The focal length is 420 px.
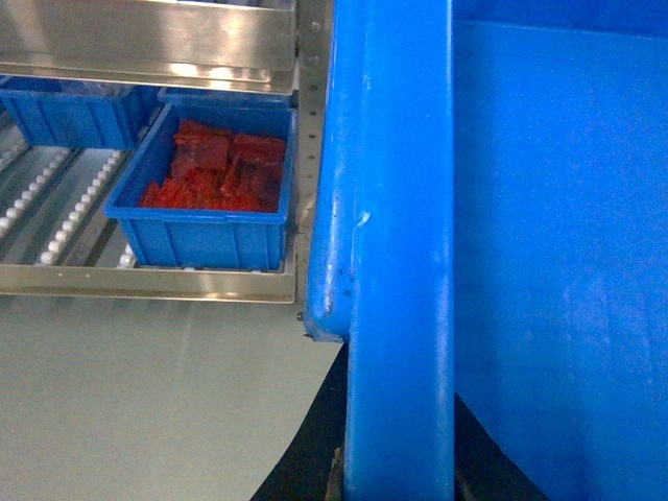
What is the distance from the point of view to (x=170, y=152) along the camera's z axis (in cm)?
103.3

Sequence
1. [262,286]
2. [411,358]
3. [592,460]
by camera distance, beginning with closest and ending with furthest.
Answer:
[411,358]
[592,460]
[262,286]

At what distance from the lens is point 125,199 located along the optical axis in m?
0.852

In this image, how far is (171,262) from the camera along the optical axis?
893 millimetres

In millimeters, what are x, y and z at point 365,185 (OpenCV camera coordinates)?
(4, -12, 68)

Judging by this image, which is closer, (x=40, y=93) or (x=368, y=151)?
(x=368, y=151)

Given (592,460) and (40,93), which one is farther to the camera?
(40,93)

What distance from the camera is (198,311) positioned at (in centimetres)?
122.4

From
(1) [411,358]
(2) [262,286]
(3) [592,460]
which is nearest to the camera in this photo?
(1) [411,358]

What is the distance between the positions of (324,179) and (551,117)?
0.233 metres

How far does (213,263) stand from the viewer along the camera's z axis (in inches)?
35.51

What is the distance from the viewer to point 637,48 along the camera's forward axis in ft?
0.881

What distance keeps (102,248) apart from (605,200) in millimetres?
1005

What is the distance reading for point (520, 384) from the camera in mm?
214

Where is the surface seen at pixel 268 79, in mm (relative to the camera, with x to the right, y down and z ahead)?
(-100, -244, 568)

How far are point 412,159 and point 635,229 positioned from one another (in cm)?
23.7

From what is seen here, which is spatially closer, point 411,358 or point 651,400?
point 411,358

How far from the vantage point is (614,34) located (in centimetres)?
27.1

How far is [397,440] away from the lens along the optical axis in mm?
61

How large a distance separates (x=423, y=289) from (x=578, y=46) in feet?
0.922

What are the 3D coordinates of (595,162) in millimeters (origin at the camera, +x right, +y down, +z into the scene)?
(151, -59, 251)

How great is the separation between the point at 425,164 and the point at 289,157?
3.014ft

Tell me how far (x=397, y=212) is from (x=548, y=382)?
19.2 centimetres
